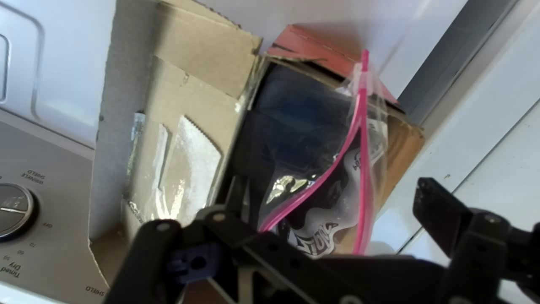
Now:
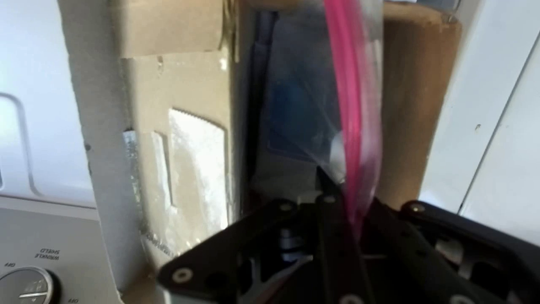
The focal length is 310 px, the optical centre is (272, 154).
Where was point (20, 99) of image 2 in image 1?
[43, 27]
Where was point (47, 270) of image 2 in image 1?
[30, 191]
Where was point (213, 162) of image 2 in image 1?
[205, 172]
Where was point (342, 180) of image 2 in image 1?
moved
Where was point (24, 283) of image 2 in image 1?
[5, 197]
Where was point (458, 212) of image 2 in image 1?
[403, 245]
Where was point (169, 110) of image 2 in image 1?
[181, 116]
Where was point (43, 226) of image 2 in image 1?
[35, 149]
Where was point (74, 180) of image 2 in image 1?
[74, 115]
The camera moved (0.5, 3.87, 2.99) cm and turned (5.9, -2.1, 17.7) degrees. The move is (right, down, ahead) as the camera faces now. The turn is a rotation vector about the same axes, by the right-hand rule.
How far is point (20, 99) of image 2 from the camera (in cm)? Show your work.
Match in image 1: (43, 27)
Lens distortion: small
Corrected for the turn = (43, 27) rotated by (-5.9, 2.1, -17.7) degrees = (44, 134)
Parallax in y = 134 - 99 = 35 px
Pixels from centre = 134 - 154 = -20 px
Depth = (focal length * move down - pixels from centre * move ahead) / parallax = (310 * 3.87 - (-20) * 2.99) / 35 = (1199.7 - (-59.8)) / 35 = 1259.5 / 35 = 36.0 cm
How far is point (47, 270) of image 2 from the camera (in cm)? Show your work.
Match in image 1: (30, 191)
Lens distortion: small
Corrected for the turn = (30, 191) rotated by (-5.9, 2.1, -17.7) degrees = (68, 293)
Parallax in y = 293 - 270 = 23 px
Pixels from centre = 293 - 154 = 139 px
Depth = (focal length * move down - pixels from centre * move ahead) / parallax = (310 * 3.87 - 139 * 2.99) / 23 = (1199.7 - 415.61) / 23 = 784.09 / 23 = 34.1 cm
